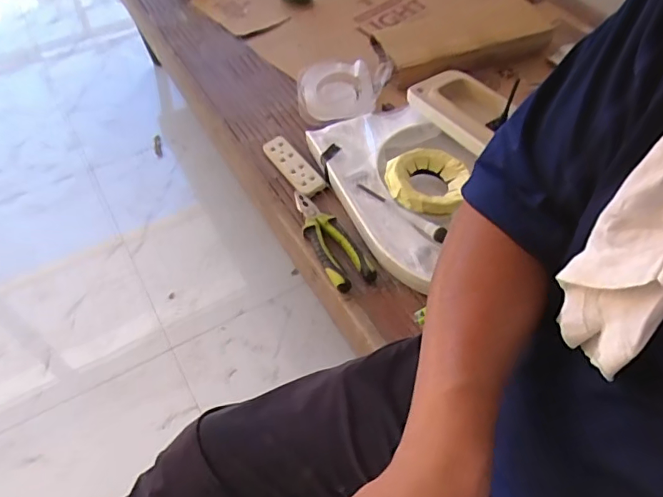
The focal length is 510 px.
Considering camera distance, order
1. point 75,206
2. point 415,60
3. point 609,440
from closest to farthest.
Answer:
point 609,440, point 415,60, point 75,206

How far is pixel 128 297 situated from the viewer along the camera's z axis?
112.4 cm

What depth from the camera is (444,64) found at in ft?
3.336

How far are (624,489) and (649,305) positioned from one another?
0.107m

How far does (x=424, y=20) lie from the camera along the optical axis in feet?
3.705

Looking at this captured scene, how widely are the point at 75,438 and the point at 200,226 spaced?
552mm

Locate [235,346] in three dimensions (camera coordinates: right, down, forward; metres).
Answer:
(-0.195, 0.199, 1.034)

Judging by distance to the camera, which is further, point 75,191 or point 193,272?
point 75,191

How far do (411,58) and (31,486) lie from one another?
1.035 metres

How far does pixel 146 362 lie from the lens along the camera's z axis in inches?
41.00

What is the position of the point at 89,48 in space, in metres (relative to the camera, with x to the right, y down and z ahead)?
(-1.029, -0.853, 2.171)

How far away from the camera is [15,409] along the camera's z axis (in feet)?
3.273

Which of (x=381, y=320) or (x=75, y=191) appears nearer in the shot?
(x=381, y=320)

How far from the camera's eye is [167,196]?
1.336 m

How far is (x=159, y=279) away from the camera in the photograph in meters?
1.156

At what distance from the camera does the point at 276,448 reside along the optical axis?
481 mm

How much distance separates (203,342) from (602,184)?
88.7cm

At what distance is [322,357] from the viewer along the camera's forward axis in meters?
1.025

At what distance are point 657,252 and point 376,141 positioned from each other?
0.647 metres

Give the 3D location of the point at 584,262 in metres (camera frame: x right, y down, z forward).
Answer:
(0.142, 0.008, 0.286)

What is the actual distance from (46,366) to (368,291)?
74.0cm

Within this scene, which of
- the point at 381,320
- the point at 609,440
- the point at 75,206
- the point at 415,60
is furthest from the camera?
the point at 75,206

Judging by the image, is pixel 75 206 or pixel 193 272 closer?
pixel 193 272
